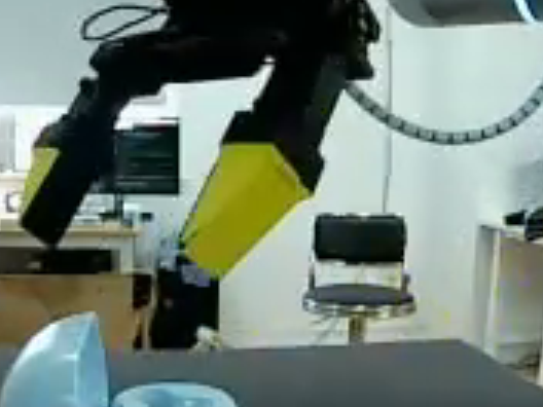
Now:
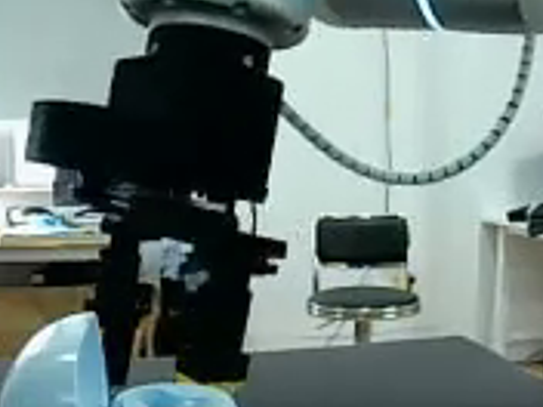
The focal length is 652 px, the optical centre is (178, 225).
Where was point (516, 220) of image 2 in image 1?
[513, 224]
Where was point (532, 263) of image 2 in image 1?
[526, 268]
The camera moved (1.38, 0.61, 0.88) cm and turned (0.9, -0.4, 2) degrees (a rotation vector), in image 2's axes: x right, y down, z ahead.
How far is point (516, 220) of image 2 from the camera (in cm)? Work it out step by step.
In image 1: (513, 224)
Lens distortion: too large to triangulate
Depth ≈ 240.2 cm
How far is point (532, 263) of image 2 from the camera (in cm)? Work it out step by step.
In image 1: (526, 268)
Lens distortion: too large to triangulate
Depth ≈ 261.1 cm
